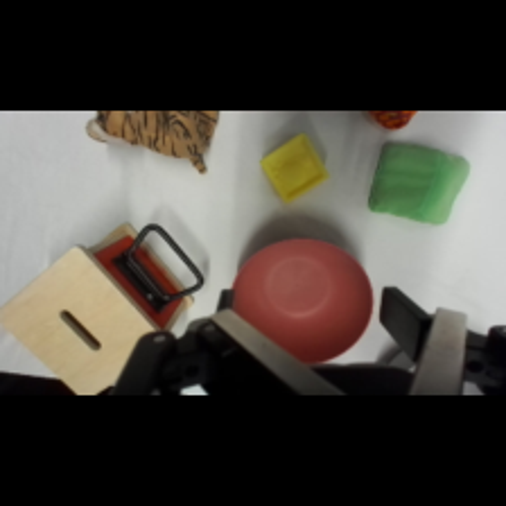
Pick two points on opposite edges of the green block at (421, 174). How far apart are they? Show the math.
Physical span ≈ 7.1 cm
Edge pixels: (412, 217), (427, 151)
Apparent span = √((427 − 412)² + (217 − 151)²) = 68 px
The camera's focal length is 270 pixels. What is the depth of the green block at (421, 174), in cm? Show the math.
Depth = focal length × physical span ÷ apparent span = 270 × 7.1 ÷ 68 = 28.2 cm
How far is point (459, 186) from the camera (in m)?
0.306
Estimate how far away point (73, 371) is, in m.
0.337
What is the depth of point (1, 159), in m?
0.369
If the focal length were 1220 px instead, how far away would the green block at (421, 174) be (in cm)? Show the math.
Depth = focal length × physical span ÷ apparent span = 1220 × 7.1 ÷ 68 = 127.4 cm
